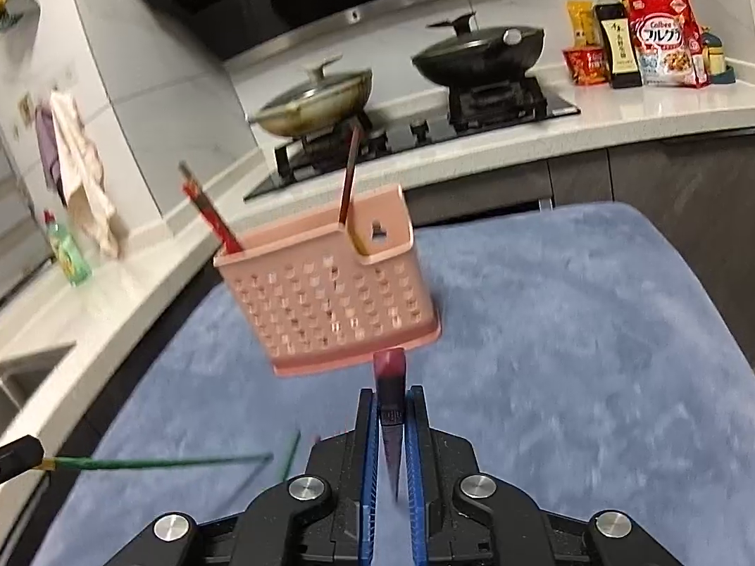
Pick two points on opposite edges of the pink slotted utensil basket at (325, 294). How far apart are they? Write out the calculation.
Physical size ≈ 15.9 cm
Edge pixels: (303, 212), (349, 364)
Size in pixels = √((349 − 303)² + (364 − 212)²) = 159 px
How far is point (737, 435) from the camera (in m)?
0.227
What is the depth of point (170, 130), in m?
0.936
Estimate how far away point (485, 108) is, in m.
0.926
